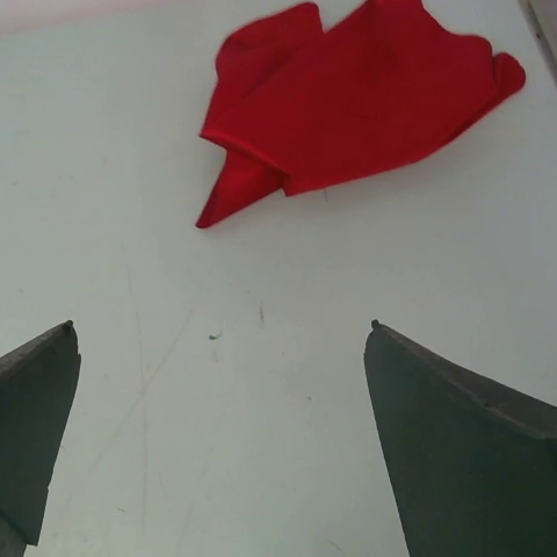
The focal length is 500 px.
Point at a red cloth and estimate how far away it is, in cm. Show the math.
Position in the image: (363, 95)
Edges: (201, 131), (487, 43)
Span in pixels = √((487 - 201)² + (131 - 43)²) = 299 px
Real span ≈ 31.7 cm
Distance from the camera = focal length · real span / span in pixels = 500 · 31.7 / 299 = 53.0 cm
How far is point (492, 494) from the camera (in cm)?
7.9
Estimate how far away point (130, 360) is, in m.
0.45
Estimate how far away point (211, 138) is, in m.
0.50
